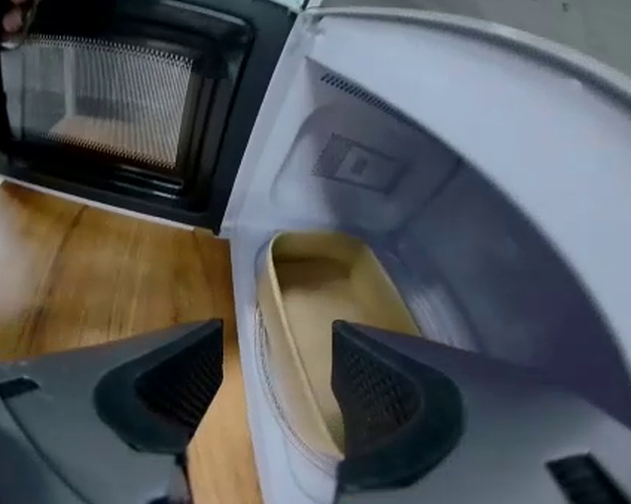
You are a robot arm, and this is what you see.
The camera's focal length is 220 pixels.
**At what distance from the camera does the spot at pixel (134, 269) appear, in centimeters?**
18.0 cm

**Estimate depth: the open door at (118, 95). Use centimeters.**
11.4 cm

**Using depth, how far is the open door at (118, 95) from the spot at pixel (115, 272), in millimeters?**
165 mm

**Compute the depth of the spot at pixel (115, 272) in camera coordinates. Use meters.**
0.168 m

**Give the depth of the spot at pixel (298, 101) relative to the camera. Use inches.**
5.6 in

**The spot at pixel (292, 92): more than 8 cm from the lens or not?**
yep

